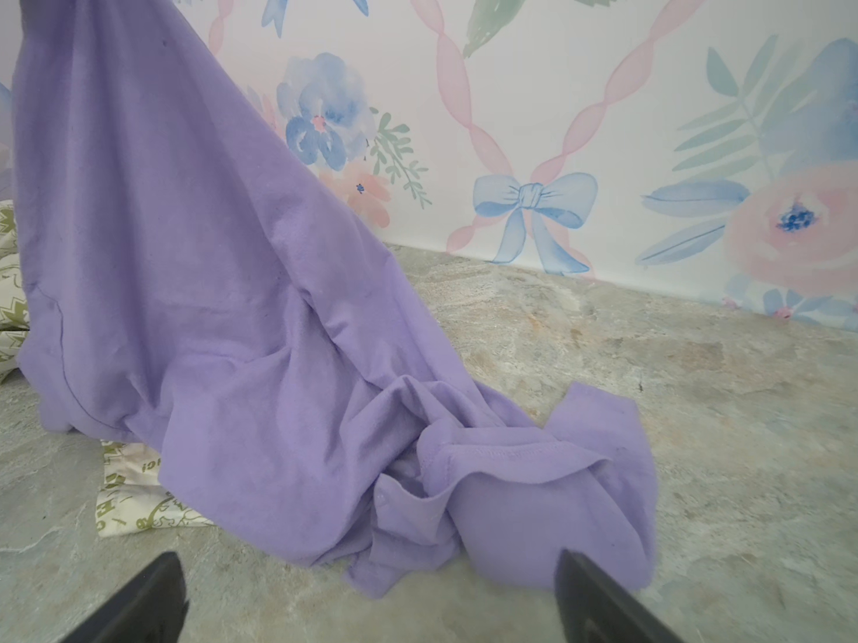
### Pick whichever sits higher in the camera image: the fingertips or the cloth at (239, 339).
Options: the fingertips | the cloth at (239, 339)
the cloth at (239, 339)

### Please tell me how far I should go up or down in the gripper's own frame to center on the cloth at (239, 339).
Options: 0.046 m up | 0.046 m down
0.046 m down

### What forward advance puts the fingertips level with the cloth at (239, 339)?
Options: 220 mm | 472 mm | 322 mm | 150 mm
220 mm

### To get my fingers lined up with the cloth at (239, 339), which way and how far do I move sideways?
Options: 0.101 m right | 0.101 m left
0.101 m left

